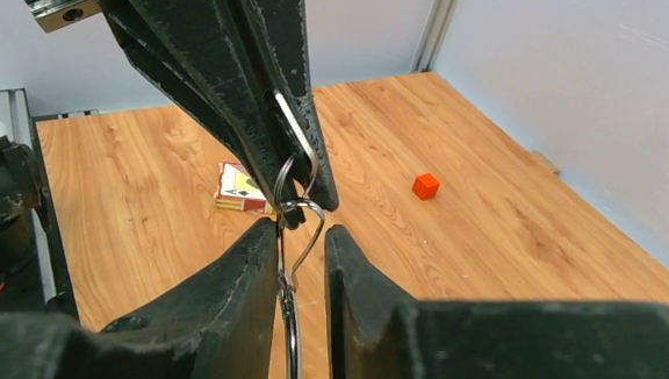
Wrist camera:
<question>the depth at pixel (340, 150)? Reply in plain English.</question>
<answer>The depth at pixel (340, 150) is 29.1 inches.</answer>
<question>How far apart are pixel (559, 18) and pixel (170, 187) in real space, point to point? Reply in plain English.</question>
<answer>The distance separating pixel (559, 18) and pixel (170, 187) is roughly 24.8 inches.</answer>
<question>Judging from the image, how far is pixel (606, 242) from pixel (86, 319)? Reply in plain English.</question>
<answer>Straight-line distance, pixel (606, 242) to pixel (86, 319): 26.2 inches.</answer>
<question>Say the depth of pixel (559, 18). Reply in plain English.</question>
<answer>Pixel (559, 18) appears at a camera distance of 30.1 inches.</answer>
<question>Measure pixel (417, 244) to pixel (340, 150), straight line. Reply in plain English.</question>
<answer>As the crow flies, pixel (417, 244) to pixel (340, 150) is 7.6 inches.</answer>
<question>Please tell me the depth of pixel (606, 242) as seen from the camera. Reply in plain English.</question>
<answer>Pixel (606, 242) has a depth from the camera of 28.0 inches.</answer>
